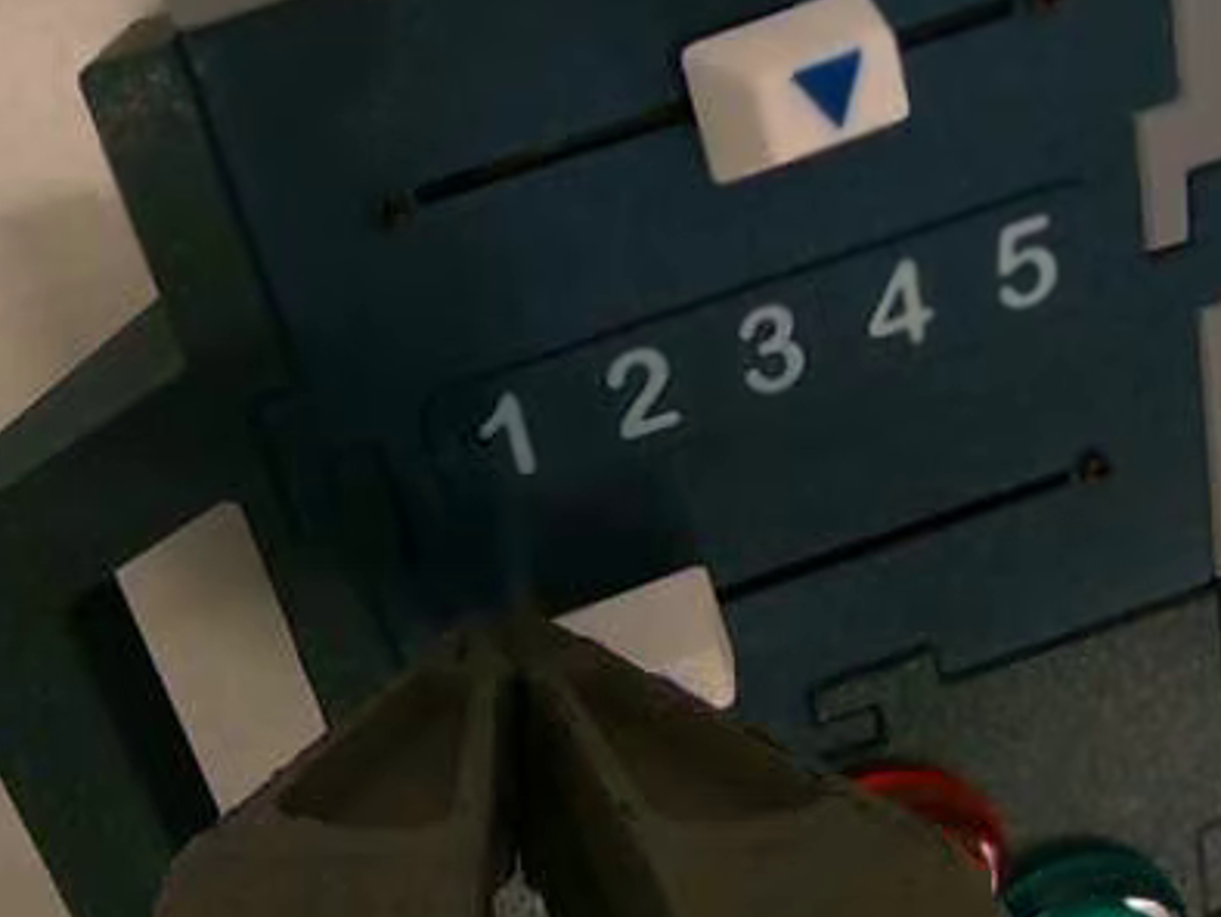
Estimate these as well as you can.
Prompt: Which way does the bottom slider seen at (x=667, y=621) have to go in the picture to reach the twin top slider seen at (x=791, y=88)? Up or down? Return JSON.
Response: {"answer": "up"}

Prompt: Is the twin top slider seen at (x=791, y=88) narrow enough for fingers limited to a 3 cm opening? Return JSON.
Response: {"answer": true}

